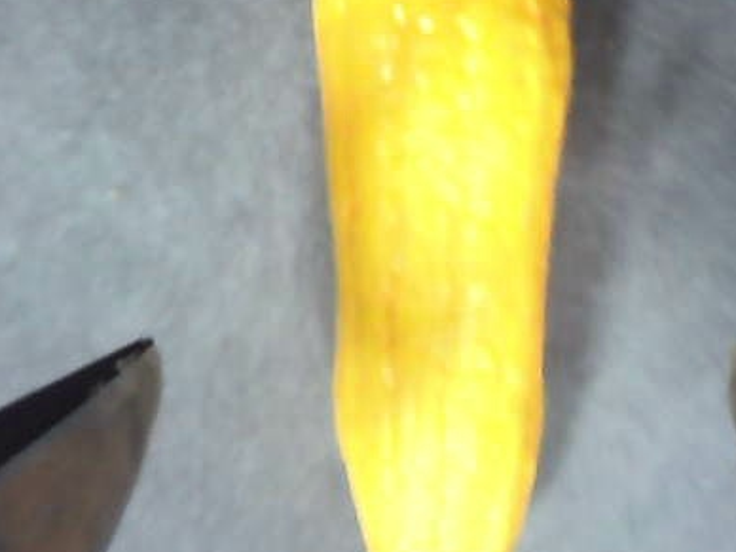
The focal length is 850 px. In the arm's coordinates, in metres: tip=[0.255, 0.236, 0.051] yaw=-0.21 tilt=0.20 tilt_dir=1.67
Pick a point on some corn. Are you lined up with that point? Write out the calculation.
Corn: pixel (442, 222)
Where the gripper would land: (460, 357)
Error right in the image ≈ -0.003 m
Error up in the image ≈ 0.023 m
Image right, in the arm's axes = (cos(yaw), sin(yaw)) = (cos(-0.21), sin(-0.21)) = (0.978, -0.208)
Image up, in the arm's axes = (-sin(yaw), cos(yaw)) = (0.208, 0.978)
Move = error right * image right + error up * image up = -0.003 * (0.978, -0.208) + 0.023 * (0.208, 0.978) = (0.002, 0.023) m
New position = tip + move = (0.255, 0.236) + (0.002, 0.023) = (0.257, 0.259) m
Length of the move = sqrt(0.002^2 + 0.023^2) = 0.023 m
Lined up (within 0.02 m)? 0.023 >= 0.02, so no
